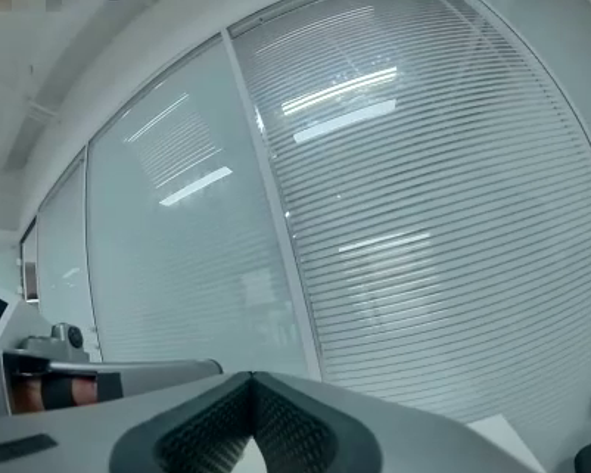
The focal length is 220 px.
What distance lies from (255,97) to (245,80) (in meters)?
0.107

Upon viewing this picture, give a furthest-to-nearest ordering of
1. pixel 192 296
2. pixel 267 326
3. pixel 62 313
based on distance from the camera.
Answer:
pixel 62 313 → pixel 192 296 → pixel 267 326

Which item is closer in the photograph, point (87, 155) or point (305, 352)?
point (305, 352)

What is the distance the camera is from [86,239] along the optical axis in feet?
2.860

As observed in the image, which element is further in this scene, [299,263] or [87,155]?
[87,155]

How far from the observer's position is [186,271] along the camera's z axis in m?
0.688

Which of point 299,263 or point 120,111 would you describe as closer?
point 299,263

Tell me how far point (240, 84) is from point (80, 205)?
113.0 cm

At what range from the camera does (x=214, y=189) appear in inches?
27.63

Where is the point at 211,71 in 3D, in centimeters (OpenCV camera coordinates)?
(-33.0, -71.6, 79.8)

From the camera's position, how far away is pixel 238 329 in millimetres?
618

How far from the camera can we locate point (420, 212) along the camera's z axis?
55.2 centimetres

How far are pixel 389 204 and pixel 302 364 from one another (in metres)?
0.488

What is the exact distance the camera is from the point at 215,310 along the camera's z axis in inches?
25.29

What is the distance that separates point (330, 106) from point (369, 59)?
0.761 feet

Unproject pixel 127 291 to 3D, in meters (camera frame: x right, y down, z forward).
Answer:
(-0.698, 0.222, 0.751)

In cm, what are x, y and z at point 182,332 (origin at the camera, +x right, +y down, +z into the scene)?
(-38.8, 33.2, 66.3)

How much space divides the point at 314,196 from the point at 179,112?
702mm

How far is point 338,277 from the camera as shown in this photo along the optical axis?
58.2 cm

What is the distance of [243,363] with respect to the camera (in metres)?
0.598

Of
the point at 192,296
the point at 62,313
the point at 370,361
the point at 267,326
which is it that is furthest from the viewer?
the point at 62,313

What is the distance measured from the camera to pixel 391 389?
1.639ft
